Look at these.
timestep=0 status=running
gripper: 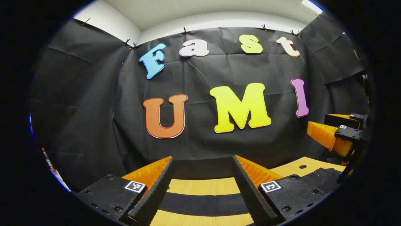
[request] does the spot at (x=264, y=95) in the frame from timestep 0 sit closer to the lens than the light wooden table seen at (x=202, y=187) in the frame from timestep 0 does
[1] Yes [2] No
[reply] 2
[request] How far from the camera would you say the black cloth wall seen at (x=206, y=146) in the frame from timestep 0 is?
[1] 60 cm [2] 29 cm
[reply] 1
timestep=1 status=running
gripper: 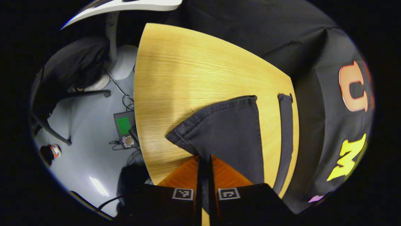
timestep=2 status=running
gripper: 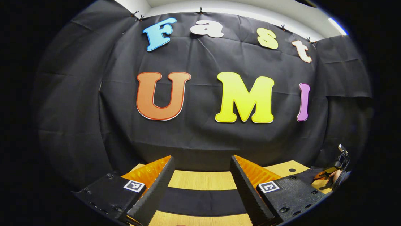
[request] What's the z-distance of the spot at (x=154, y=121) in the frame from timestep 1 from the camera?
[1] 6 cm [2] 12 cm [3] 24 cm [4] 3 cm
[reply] 2
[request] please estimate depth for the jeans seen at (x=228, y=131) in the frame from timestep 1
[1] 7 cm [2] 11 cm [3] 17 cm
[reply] 3
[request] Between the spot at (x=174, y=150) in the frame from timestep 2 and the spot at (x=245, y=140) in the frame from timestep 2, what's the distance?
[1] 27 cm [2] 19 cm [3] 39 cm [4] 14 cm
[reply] 3
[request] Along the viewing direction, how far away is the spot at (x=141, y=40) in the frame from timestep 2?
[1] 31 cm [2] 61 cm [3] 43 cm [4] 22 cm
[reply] 2
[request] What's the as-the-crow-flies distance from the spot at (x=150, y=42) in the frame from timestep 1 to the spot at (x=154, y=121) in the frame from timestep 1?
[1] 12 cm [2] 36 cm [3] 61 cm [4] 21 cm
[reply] 1
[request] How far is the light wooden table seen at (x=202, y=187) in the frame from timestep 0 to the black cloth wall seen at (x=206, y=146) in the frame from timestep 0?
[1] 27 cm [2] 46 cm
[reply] 1
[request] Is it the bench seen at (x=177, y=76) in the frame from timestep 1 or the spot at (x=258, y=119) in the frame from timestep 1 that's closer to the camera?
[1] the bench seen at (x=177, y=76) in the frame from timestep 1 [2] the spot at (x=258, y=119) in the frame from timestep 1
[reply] 1
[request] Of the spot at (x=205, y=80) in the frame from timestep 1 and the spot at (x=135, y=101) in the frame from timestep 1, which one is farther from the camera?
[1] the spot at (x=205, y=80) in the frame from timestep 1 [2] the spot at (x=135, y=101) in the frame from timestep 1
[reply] 1
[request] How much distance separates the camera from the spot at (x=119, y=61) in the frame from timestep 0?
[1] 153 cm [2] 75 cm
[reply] 2
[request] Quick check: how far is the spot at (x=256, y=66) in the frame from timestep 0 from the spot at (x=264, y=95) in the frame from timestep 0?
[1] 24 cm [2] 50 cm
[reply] 1
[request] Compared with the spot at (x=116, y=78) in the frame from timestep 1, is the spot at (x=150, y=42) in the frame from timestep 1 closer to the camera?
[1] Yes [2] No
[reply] 1
